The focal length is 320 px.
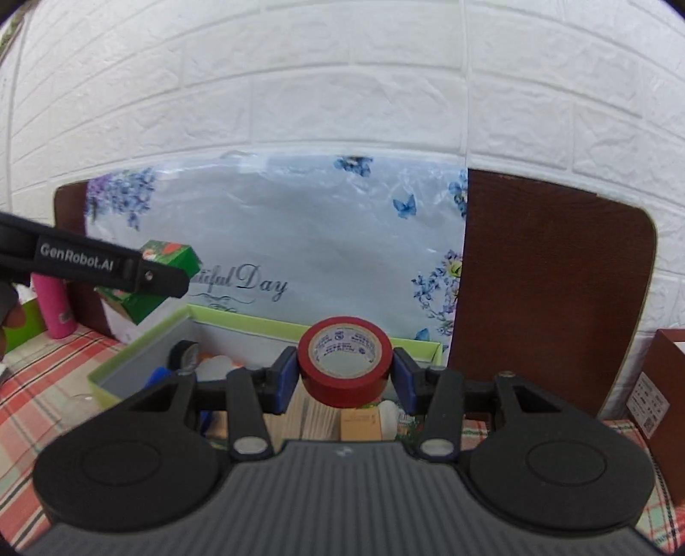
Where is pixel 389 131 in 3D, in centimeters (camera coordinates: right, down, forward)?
(4.0, -12.5, 25.2)

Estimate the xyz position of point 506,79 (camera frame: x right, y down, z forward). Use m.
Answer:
(0.141, -0.171, 0.209)

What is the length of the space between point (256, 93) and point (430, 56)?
16.6 centimetres

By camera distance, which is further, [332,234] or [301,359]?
[332,234]

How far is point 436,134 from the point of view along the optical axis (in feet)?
0.798

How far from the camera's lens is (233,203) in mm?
282

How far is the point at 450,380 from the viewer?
8.7 cm

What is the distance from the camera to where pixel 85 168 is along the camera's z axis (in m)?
0.352

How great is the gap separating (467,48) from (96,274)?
0.306m

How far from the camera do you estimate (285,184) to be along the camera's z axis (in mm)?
265

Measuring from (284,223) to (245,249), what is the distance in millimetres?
51

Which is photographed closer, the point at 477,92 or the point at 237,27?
the point at 477,92

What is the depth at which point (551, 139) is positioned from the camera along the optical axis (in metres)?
0.216

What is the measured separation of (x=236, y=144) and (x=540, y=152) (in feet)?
0.942

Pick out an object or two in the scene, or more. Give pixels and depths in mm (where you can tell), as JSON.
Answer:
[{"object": "brown board", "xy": [552, 291], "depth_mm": 235}, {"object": "checked cloth", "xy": [39, 385]}, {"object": "pink bottle", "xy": [56, 308]}, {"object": "brown carton", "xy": [664, 385]}, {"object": "red tape roll", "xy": [345, 362], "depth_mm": 130}]

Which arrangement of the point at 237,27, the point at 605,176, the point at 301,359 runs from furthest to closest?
the point at 237,27 > the point at 605,176 > the point at 301,359

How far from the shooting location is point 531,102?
210mm

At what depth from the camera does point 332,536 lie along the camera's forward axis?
35 mm
